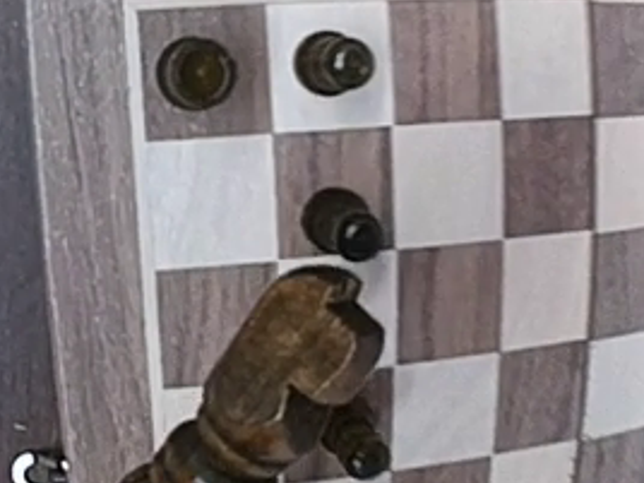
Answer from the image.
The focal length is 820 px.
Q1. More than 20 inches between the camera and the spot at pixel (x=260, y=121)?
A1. No

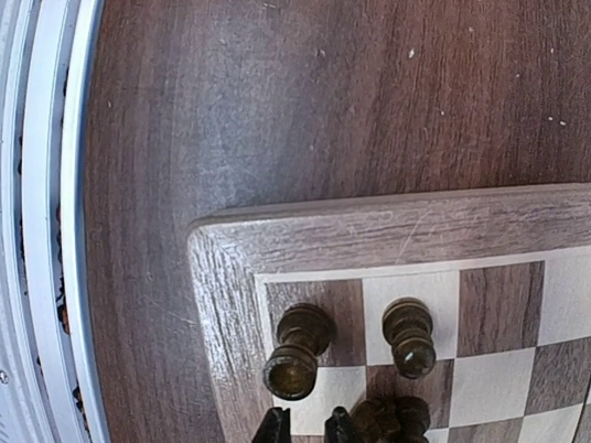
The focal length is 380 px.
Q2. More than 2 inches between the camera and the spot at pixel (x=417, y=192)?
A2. Yes

